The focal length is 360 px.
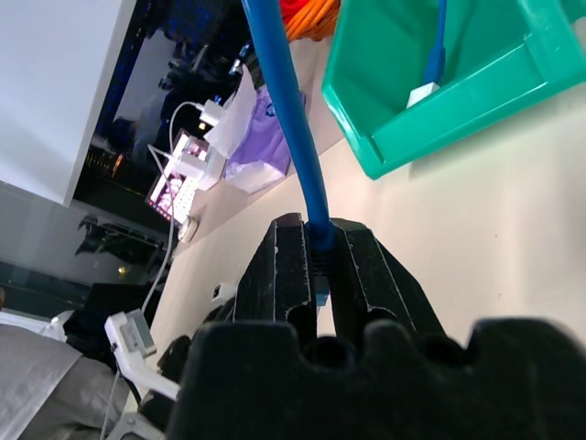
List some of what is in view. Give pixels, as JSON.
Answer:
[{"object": "blue cable", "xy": [283, 110]}]

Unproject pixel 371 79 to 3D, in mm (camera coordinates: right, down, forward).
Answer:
(55, -91, 233)

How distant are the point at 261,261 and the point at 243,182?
1.253ft

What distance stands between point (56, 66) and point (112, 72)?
0.125m

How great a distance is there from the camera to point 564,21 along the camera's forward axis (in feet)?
0.425

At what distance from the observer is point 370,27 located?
24.4cm

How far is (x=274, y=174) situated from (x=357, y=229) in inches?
13.17

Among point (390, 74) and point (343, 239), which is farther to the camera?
point (390, 74)

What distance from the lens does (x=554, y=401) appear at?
0.047 meters

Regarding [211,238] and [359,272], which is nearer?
[359,272]

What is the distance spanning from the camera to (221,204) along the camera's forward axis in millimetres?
578

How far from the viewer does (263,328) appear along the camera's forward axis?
60 mm

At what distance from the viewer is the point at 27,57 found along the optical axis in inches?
32.99

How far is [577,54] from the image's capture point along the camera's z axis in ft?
0.431

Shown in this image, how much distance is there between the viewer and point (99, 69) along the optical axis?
0.863 metres

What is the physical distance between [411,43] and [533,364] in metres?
0.251

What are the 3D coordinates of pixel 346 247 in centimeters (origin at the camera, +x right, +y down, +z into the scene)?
(1.3, 0.6, 8.1)

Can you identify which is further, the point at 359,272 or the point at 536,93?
the point at 536,93
